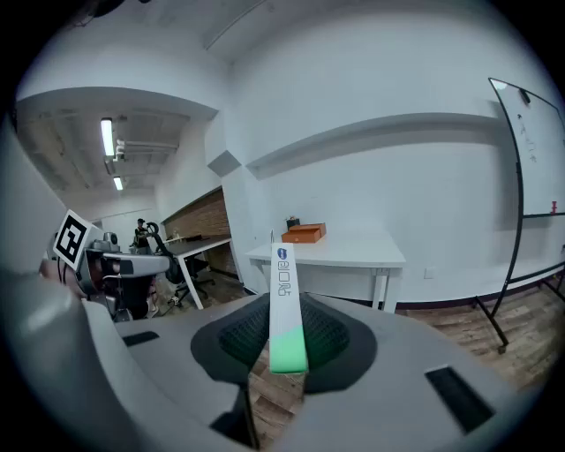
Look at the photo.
Measured in 3D, the distance from the spot at pixel (216, 237) to the spot at pixel (236, 192) is 1.00 m.
The z-distance from the camera to the spot at pixel (169, 184) is 3.04 m.
Of the spot at pixel (278, 288) and the spot at pixel (234, 297), the lower depth value goes to the spot at pixel (278, 288).
Going straight from the spot at pixel (203, 170) to the spot at pixel (234, 297) covers 2.00 m.
The z-distance from the camera to the spot at pixel (203, 170) is 1.89 m.
The spot at pixel (216, 237) is farther from the camera than the spot at pixel (236, 192) by 0.61 m.
The z-distance from the camera to the spot at pixel (337, 163) is 0.99 m.
Measured point to point, the spot at pixel (278, 288) and the spot at pixel (169, 184) are 4.55 m apart.
